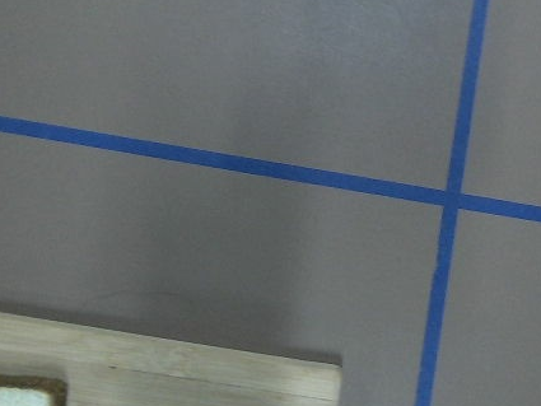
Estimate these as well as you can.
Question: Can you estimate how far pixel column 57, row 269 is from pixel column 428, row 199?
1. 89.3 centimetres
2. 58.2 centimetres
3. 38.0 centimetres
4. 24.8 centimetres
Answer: 4.

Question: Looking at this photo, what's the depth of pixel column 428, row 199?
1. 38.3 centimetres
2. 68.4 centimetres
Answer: 1.

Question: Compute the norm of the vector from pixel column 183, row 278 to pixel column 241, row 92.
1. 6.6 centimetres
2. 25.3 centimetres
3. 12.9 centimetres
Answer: 3.

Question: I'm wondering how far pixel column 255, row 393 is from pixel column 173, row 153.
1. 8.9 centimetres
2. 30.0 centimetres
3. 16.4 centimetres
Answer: 3.

